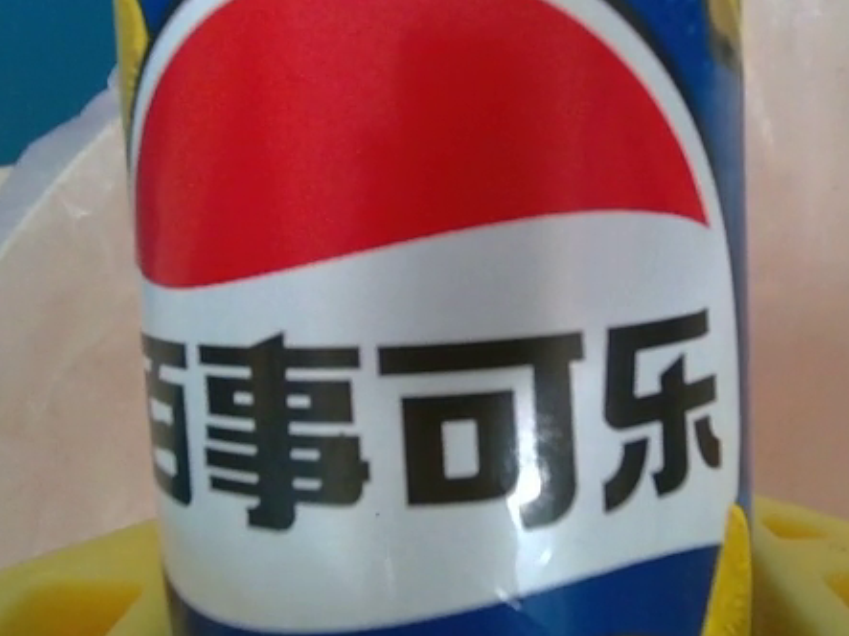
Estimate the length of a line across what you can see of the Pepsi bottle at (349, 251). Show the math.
Physical size ~ 5.2 cm
Opposite edges: (136, 255), (743, 245)
Size in pixels = sqrt((743 - 136)**2 + (255 - 245)**2) = 607 px
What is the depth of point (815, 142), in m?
0.232
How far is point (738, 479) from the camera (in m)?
0.065
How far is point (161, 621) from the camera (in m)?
0.066
